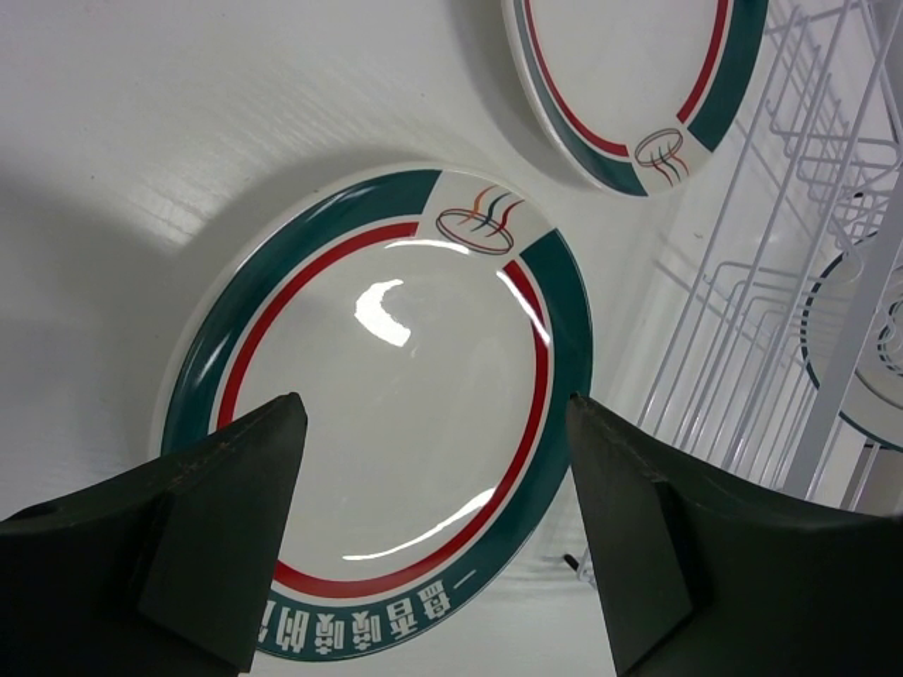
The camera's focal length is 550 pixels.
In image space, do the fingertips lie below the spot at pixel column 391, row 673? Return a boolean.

false

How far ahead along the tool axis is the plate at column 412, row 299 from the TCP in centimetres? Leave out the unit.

7.4

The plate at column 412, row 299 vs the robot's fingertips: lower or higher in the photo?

higher

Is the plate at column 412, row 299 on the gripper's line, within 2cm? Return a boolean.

false

